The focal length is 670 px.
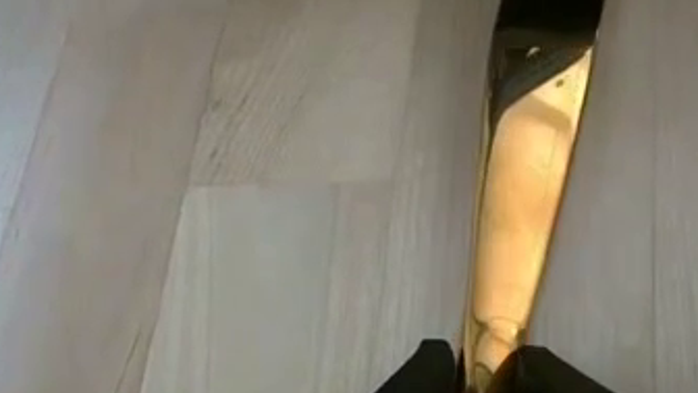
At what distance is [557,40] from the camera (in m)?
0.13

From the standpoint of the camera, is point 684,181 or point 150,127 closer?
point 684,181

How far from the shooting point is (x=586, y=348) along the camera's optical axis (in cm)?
10.7

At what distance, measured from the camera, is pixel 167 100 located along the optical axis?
16.2 centimetres

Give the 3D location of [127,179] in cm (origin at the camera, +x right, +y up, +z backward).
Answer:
(-5.0, 0.3, -15.7)

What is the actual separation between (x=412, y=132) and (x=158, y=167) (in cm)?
5.9

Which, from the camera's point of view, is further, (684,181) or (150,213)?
(150,213)

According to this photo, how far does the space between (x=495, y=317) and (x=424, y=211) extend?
1.09 inches

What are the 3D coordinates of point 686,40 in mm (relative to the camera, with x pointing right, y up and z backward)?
(63, 29, -123)

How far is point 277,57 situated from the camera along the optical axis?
156mm

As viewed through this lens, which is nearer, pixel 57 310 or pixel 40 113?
pixel 57 310

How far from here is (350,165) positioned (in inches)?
5.43

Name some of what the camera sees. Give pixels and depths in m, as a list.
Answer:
- knife [522, 192]: 0.116 m

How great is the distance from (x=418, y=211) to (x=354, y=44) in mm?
43

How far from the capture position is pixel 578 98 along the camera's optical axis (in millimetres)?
121

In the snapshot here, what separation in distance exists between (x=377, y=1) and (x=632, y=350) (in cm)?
9.2

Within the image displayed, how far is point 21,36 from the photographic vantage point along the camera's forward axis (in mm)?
190

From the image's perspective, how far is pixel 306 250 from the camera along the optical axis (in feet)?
0.44
